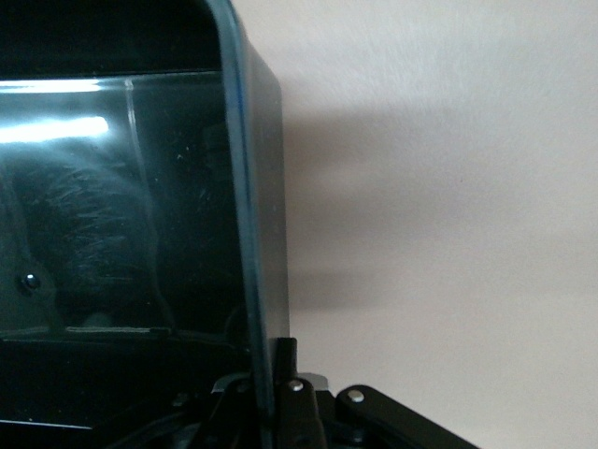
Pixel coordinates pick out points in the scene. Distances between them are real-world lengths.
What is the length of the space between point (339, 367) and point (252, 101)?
0.206m

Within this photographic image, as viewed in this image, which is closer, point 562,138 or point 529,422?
point 562,138

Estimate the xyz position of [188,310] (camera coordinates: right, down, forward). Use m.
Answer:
(-0.069, 0.051, 0.221)

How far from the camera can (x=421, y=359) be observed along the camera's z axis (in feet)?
0.781

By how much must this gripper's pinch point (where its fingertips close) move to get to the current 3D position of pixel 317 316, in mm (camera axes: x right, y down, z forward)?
(21, -1, 72)

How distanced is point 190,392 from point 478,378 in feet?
0.614

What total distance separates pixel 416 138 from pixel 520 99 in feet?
0.179

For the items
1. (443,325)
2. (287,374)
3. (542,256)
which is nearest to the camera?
(287,374)

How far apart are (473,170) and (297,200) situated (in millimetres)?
99

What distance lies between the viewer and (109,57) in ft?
0.543

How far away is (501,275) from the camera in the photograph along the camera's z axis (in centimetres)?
21.4

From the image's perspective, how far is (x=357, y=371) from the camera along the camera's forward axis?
246 mm

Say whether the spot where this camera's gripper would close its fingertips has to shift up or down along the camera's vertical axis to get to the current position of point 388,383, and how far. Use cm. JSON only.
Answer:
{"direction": "down", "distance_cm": 4.9}

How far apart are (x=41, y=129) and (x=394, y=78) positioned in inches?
7.49

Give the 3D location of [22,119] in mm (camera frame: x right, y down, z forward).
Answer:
(-150, -57, 192)

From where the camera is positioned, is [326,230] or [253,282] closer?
[253,282]

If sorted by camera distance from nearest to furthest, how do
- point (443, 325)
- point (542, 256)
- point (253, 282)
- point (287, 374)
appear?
point (253, 282) < point (287, 374) < point (542, 256) < point (443, 325)

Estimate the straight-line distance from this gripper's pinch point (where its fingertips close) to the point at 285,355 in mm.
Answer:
24

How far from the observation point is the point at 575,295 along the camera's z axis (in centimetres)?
21.3

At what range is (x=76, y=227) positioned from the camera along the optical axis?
0.680 ft

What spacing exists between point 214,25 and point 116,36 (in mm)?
45

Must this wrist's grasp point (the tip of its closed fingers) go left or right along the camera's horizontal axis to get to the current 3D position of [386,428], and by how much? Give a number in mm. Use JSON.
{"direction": "right", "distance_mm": 33}

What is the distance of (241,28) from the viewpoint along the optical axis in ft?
0.260

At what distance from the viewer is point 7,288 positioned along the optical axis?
223mm

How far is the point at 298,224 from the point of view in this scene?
0.218m

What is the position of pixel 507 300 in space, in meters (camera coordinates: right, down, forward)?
(0.126, 0.046, 0.219)

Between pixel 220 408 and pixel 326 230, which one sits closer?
pixel 220 408
